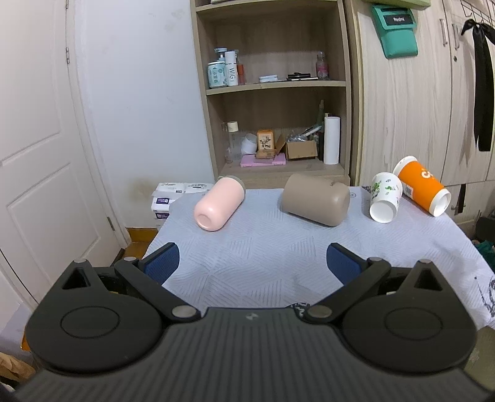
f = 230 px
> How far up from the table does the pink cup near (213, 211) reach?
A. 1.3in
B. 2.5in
B.
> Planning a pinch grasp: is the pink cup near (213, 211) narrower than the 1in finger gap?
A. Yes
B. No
B.
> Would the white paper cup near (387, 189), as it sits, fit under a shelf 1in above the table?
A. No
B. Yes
A.
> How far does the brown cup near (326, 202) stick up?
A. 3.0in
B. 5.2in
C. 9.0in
A.
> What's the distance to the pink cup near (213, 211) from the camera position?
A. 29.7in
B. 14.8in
B.
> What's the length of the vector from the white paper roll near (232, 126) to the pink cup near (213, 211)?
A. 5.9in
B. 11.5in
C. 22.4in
C.
